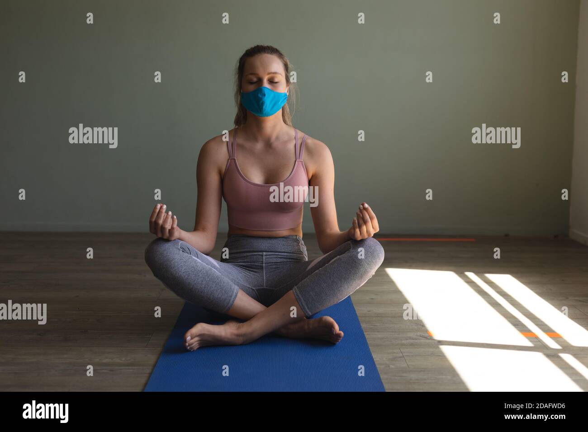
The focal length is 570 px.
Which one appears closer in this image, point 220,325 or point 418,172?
point 220,325

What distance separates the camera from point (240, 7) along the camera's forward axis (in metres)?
4.15

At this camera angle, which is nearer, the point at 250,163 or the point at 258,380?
the point at 258,380

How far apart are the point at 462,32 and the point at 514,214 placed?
4.56 feet

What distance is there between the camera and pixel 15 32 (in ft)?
13.6

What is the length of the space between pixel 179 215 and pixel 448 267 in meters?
2.06

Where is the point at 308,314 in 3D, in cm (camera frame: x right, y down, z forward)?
(5, 35, 201)

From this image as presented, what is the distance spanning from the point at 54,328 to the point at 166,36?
263cm

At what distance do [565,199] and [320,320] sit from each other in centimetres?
300

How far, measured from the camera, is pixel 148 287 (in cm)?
279

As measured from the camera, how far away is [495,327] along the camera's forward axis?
2.27 meters

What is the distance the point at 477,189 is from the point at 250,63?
263 cm

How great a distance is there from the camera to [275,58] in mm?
2195

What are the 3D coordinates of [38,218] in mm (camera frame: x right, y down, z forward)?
(-1922, 22, 4328)

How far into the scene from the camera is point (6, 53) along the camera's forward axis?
13.7ft

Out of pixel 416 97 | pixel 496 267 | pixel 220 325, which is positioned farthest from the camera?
pixel 416 97

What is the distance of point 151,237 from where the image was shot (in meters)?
4.12

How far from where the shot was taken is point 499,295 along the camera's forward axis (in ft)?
8.97

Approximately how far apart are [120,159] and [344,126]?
169 cm

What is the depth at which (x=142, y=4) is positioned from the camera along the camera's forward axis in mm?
4141

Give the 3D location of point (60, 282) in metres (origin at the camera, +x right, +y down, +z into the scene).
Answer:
(-1.16, 0.33, 2.86)

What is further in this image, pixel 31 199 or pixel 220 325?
pixel 31 199
